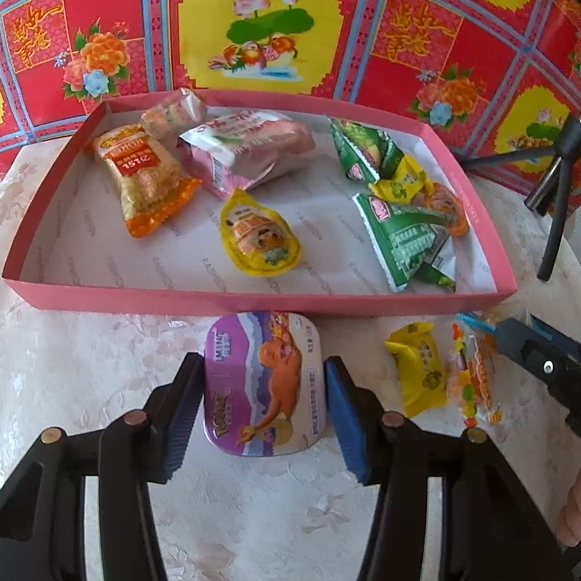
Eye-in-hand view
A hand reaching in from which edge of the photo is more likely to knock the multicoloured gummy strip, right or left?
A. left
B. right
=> B
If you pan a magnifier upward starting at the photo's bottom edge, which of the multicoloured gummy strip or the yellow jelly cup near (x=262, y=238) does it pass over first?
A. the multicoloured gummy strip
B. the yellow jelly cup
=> A
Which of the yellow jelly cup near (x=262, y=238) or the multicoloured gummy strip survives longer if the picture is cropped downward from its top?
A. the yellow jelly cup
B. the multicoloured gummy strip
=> B
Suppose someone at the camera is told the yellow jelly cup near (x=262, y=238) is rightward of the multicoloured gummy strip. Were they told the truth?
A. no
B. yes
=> A
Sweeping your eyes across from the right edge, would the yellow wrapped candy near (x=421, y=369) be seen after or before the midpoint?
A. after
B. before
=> B
